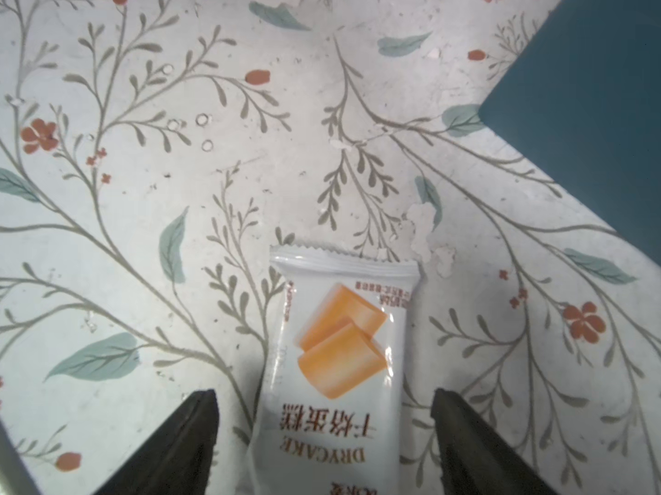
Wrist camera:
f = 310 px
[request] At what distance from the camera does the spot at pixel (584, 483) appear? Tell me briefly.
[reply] 0.115 m from the camera.
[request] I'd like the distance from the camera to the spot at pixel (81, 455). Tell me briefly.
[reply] 0.111 m or so.
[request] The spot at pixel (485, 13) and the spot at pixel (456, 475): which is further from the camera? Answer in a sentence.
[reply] It's the spot at pixel (485, 13).
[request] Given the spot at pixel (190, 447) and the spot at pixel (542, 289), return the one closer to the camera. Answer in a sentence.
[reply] The spot at pixel (190, 447) is closer to the camera.
